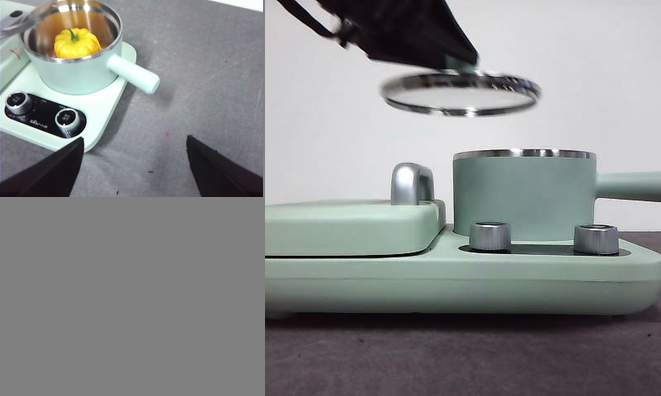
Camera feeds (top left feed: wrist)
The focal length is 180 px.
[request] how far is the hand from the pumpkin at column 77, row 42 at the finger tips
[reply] 10.1 inches
